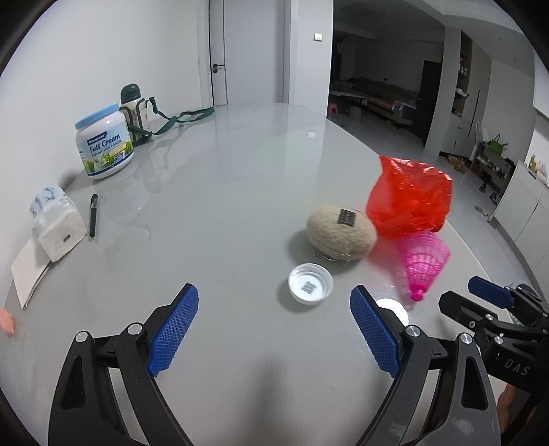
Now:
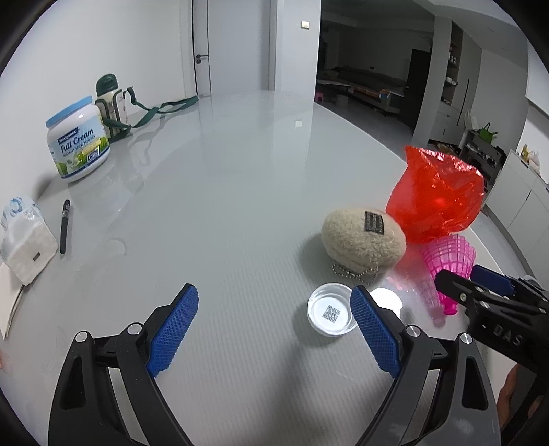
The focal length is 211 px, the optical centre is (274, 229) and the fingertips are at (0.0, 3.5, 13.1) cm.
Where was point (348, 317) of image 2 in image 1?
[322, 290]
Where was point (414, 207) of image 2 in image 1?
[386, 207]
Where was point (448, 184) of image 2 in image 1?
[417, 186]
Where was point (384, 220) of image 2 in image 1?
[356, 216]
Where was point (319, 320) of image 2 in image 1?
[299, 292]
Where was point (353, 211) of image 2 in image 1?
[332, 209]
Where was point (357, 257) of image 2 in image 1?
[330, 243]
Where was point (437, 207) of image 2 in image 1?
[407, 206]
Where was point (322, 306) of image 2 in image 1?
[302, 282]
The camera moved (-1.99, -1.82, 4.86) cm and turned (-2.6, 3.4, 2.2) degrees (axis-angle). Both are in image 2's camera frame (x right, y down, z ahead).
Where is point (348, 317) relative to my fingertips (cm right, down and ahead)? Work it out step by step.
Same point in image 1: (322, 290)
Lens distortion: too large to triangulate
Depth ≈ 13.9 cm
Right of the camera ≈ 5.4 cm
Down from the camera ≈ 6.5 cm
From the fingertips = (right, down, depth) - fingertips = (5.4, 6.5, 13.9) - (0.0, 3.5, 13.1) = (5.4, 3.0, 0.8) cm
If I closed now, would that point be between the fingertips? no
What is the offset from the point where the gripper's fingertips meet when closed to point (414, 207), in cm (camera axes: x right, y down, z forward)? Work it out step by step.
Same point in image 1: (386, 207)
Lens distortion: too large to triangulate
Depth ≈ 16.1 cm
Right of the camera ≈ 12.7 cm
Down from the camera ≈ -2.0 cm
From the fingertips = (right, down, depth) - fingertips = (12.7, -2.0, 16.1) - (0.0, 3.5, 13.1) = (12.7, -5.5, 3.0) cm
If I closed now, would that point be between the fingertips? no
